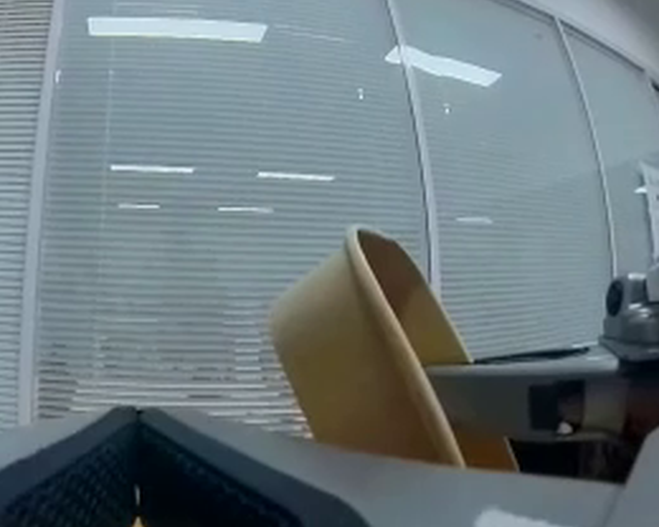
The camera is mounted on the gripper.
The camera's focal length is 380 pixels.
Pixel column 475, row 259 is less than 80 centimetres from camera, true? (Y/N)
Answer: N
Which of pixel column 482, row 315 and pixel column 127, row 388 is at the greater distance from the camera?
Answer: pixel column 482, row 315
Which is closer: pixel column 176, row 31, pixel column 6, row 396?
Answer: pixel column 6, row 396
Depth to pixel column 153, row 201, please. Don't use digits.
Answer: eighty-nine centimetres
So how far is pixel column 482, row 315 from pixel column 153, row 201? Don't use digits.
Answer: one hundred nine centimetres
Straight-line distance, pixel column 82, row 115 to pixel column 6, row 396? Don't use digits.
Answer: seventy-eight centimetres
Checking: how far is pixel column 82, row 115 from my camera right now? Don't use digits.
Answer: eighty-one centimetres
